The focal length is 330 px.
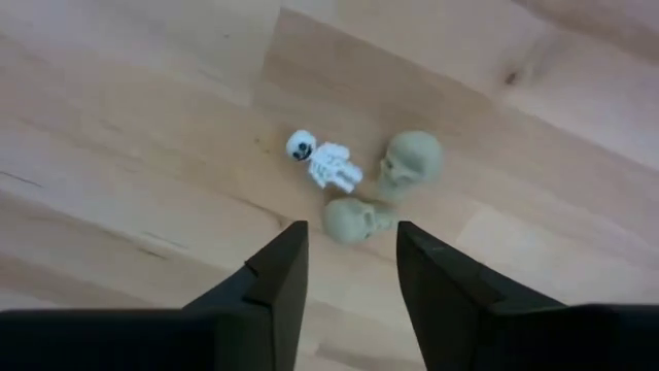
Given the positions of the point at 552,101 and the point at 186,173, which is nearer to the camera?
the point at 552,101

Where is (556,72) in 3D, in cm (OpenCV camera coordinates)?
(8.8, -4.3, 12.9)

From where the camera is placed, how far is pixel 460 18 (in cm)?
12.4

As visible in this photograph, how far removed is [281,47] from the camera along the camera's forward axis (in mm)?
134

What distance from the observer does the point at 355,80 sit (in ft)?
0.450

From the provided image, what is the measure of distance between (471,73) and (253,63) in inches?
3.43

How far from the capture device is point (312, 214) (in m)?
0.166

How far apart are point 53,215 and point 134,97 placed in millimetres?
90

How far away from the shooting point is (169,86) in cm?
14.5

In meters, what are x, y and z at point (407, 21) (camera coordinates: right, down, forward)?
(0.030, -0.061, 0.126)

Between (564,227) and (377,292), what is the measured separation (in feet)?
0.316

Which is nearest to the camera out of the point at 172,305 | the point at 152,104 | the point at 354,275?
the point at 152,104

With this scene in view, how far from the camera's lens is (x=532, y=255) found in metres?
0.164

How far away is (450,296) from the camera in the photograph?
0.071 metres

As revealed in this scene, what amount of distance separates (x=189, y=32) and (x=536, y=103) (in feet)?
0.467

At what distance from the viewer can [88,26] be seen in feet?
0.450

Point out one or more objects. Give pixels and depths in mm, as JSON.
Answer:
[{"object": "white skeleton", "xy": [324, 163], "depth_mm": 142}]
